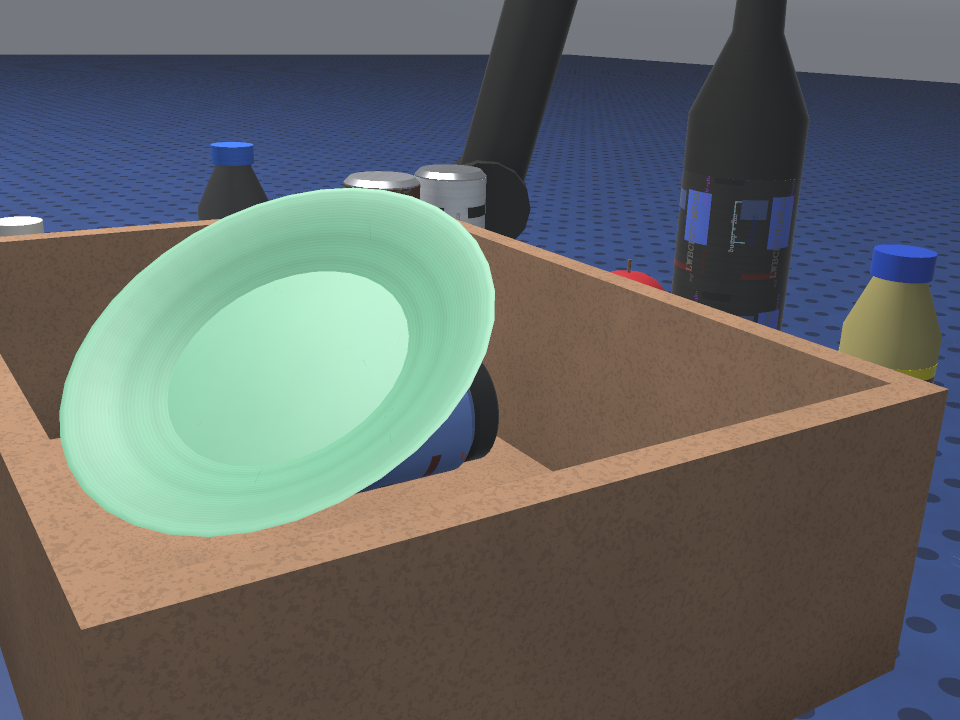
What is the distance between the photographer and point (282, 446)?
17.87 inches

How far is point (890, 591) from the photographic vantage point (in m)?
0.385

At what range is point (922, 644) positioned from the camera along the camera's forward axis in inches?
16.58

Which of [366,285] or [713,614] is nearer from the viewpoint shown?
[713,614]

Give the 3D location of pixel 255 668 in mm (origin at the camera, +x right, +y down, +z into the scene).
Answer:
(-52, 72, 236)

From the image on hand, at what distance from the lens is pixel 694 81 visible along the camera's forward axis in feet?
13.694

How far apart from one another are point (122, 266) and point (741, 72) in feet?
1.272

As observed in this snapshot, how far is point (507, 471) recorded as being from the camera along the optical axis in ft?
1.839

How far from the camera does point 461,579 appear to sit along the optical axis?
0.263 metres

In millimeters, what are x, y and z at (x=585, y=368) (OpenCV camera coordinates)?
(55, 4, 523)

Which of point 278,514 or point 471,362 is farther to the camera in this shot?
point 471,362

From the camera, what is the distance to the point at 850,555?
36.2 centimetres

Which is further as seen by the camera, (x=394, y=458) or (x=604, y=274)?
(x=604, y=274)

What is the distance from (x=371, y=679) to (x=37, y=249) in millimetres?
387

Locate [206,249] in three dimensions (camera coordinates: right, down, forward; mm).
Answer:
(-147, -59, 541)

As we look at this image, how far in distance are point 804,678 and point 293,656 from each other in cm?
21.3

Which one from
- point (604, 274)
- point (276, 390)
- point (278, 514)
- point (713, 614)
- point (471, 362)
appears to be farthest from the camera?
point (604, 274)

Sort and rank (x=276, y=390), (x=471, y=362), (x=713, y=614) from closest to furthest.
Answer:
(x=713, y=614) → (x=471, y=362) → (x=276, y=390)

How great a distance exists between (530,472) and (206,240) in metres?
0.217

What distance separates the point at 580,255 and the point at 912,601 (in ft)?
2.211

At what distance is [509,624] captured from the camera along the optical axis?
277mm

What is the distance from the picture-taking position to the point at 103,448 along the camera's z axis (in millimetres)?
463

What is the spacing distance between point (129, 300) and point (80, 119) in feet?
5.998
